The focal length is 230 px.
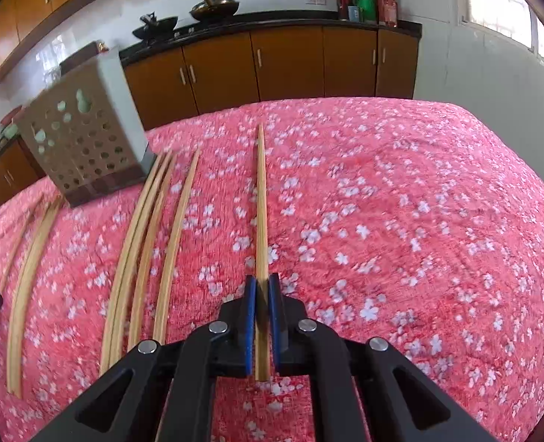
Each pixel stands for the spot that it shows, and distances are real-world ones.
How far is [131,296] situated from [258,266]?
9.0 cm

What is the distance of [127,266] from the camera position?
0.453 feet

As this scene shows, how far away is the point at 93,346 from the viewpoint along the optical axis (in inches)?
3.97

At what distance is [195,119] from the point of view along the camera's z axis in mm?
297

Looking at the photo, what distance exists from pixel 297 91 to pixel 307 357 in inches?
56.47

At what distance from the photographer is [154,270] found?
0.140 metres

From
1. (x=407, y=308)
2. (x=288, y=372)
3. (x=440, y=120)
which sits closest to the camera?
(x=288, y=372)

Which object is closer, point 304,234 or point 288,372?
point 288,372

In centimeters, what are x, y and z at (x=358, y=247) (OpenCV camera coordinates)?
(5.5, 1.7, 13.8)

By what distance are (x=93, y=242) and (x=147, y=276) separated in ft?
0.271

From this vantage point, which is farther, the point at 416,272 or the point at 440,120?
the point at 440,120

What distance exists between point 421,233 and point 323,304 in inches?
3.56

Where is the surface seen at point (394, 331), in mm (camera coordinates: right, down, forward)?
(66, 59, 100)

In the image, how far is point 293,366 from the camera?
0.060 metres

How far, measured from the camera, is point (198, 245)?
151 mm

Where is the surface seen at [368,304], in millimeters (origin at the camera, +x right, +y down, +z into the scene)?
(54, 46, 113)

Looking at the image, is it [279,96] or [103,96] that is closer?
[103,96]

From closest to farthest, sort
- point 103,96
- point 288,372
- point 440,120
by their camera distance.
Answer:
point 288,372 → point 103,96 → point 440,120

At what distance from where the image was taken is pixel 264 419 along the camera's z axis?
0.079 m

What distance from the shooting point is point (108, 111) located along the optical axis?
0.147 metres

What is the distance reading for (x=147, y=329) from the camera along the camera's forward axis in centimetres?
11.2

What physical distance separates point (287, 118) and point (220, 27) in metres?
1.173

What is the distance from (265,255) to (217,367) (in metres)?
0.083
